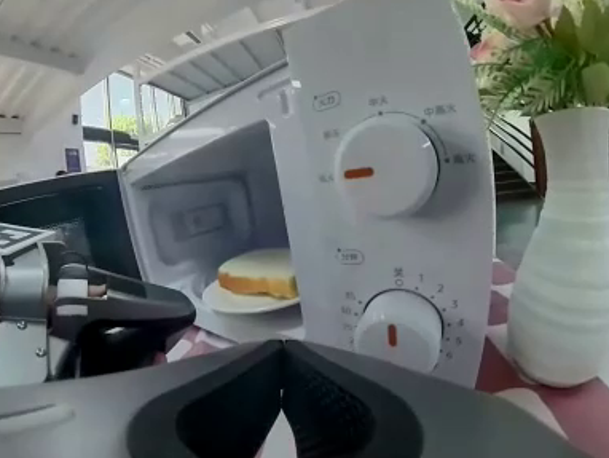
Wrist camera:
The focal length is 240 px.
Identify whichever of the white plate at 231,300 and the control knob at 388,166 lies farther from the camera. white plate
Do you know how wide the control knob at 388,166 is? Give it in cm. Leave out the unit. 3.8
